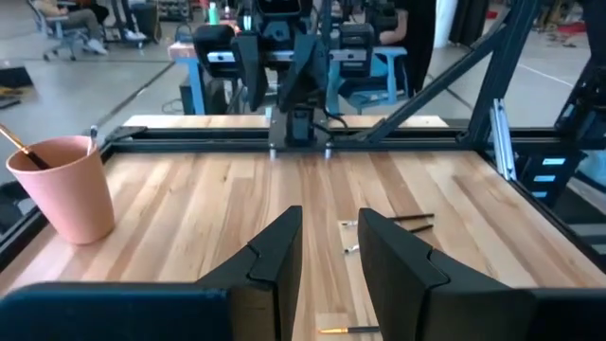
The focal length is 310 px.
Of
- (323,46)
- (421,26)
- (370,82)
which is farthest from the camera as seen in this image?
(370,82)

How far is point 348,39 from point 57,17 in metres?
5.619

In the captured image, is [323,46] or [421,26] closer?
[323,46]

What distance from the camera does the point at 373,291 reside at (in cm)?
8.9

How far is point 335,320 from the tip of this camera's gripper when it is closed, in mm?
247

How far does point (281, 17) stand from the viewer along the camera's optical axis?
0.308 m

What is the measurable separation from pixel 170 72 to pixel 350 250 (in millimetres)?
4169

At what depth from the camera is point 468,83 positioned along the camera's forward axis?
384.4 centimetres

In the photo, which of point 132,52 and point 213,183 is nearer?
point 213,183

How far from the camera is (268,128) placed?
2.146 ft

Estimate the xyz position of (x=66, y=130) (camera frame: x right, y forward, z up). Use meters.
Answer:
(-2.023, 2.575, 0.361)

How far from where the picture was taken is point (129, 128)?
63.1 centimetres

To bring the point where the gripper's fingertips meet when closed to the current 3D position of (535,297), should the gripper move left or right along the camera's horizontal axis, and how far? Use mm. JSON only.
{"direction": "right", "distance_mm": 17}

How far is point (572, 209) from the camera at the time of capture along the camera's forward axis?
71.12 inches

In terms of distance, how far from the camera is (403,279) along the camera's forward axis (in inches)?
2.69

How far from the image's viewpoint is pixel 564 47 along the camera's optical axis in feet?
16.385

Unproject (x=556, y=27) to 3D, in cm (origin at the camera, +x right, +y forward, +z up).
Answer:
(396.1, 478.1, 228.3)

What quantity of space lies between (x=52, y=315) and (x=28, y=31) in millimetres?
6672

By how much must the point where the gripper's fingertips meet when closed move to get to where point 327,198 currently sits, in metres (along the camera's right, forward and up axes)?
(0.025, 0.379, -0.022)

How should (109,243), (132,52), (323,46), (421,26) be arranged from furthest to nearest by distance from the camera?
(132,52) > (421,26) > (109,243) > (323,46)

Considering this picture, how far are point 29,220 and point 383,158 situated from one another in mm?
565

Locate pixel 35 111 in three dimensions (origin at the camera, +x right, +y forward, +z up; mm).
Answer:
(-2547, 2865, 581)

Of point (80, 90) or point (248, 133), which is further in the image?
point (80, 90)

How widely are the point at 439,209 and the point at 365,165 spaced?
15.7 cm

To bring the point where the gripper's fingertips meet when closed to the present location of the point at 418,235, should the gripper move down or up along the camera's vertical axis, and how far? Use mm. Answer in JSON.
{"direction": "down", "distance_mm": 68}

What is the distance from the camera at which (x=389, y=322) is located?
7.8 cm

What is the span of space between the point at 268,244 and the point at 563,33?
6.646 meters
